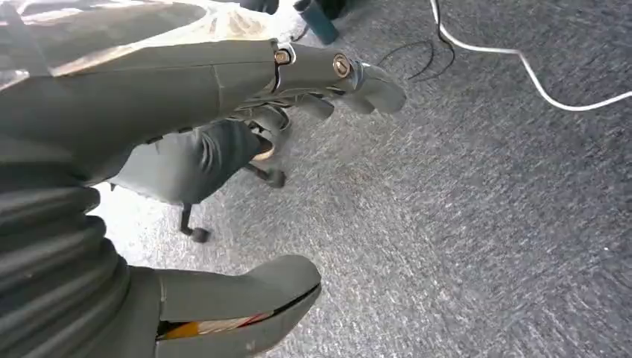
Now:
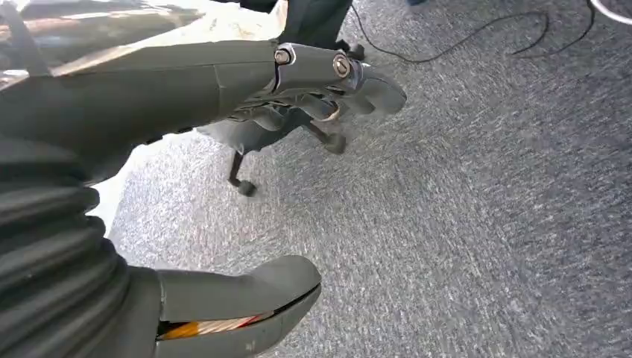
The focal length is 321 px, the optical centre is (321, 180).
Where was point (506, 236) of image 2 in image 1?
[428, 235]
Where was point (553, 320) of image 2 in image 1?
[473, 300]
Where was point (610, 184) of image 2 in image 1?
[496, 176]
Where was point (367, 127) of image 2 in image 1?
[301, 159]
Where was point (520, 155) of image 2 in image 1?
[429, 163]
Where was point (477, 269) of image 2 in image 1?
[409, 270]
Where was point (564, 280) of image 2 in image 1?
[476, 264]
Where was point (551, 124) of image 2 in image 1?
[448, 133]
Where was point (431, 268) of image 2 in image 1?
[372, 277]
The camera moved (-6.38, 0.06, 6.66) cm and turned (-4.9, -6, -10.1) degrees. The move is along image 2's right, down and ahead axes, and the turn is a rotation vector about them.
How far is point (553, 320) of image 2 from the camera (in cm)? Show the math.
In image 1: (473, 300)
Lens distortion: small
Without the rotation = (473, 300) rotated by (4.9, 6, 10.1) degrees = (488, 303)
Parallax in x = 488 - 553 = -65 px
Pixels from centre = 488 - 321 = 167 px
Depth = (focal length * move right - pixels from centre * move ahead) / parallax = (321 * (-6.38) - 167 * 6.66) / (-65) = (-2047.98 - 1112.22) / (-65) = -3160.2 / (-65) = 48.6 cm
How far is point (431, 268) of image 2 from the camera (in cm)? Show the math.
In image 1: (372, 277)
Lens distortion: small
Without the rotation = (372, 277) rotated by (4.9, 6, 10.1) degrees = (390, 260)
Parallax in x = 390 - 431 = -41 px
Pixels from centre = 390 - 321 = 69 px
Depth = (focal length * move right - pixels from centre * move ahead) / parallax = (321 * (-6.38) - 69 * 6.66) / (-41) = (-2047.98 - 459.54) / (-41) = -2507.52 / (-41) = 61.2 cm
